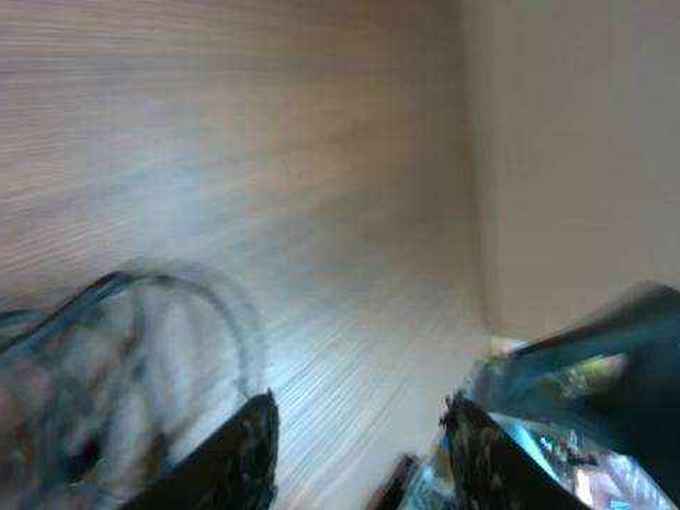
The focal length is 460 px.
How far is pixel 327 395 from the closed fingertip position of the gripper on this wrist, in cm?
33.0

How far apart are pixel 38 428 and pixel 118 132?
148 millimetres

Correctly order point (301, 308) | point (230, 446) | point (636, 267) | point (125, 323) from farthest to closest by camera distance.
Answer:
1. point (636, 267)
2. point (301, 308)
3. point (125, 323)
4. point (230, 446)

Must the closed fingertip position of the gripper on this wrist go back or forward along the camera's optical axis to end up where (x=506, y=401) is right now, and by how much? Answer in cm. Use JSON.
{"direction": "forward", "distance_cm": 4.6}

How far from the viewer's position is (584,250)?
73.2cm

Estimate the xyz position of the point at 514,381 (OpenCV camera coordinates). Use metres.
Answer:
(0.055, 0.040, 0.141)

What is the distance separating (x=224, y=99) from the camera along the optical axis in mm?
303

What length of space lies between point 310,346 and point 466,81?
0.50 metres

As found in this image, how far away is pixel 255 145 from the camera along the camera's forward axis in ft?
1.07

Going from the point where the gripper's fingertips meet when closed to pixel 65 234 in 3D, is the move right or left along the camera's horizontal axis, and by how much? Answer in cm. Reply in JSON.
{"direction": "left", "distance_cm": 13.6}

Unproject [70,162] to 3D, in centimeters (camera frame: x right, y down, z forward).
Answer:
(-12.9, -4.4, 22.7)

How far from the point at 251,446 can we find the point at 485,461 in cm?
3.7

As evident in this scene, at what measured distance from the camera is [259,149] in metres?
0.33

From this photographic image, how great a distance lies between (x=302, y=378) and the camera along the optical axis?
15.00 inches

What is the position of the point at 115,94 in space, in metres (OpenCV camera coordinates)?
(-0.116, -0.083, 0.244)

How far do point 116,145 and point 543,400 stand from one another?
0.764 feet

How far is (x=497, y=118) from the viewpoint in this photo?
0.73 meters

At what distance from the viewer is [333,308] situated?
415 millimetres

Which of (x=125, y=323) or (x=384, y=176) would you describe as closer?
(x=125, y=323)

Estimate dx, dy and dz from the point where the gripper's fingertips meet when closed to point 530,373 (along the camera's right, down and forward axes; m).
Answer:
(0.054, 0.003, 0.044)

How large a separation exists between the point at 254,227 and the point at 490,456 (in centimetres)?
28.0

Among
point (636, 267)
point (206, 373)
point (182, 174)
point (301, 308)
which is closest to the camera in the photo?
point (182, 174)

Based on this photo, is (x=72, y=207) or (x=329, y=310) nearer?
(x=72, y=207)

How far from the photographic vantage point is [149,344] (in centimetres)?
26.5

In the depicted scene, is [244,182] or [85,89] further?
[244,182]

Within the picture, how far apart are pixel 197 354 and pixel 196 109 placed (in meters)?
0.15

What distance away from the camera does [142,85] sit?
0.838ft
